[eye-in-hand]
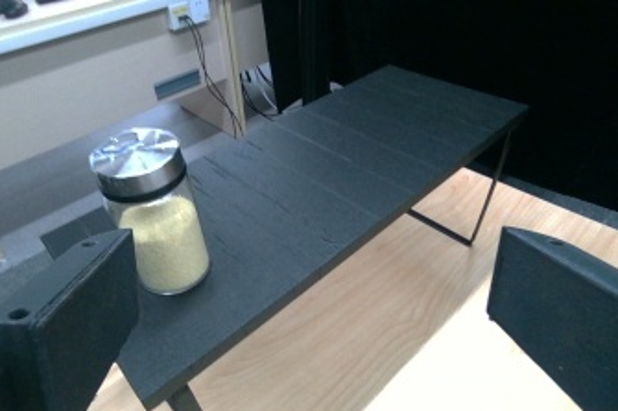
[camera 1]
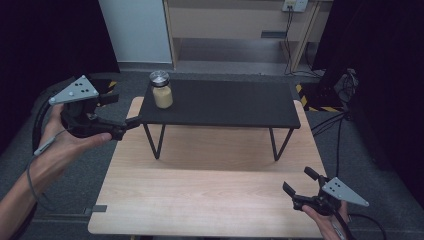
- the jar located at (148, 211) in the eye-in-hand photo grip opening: 1.8 inches
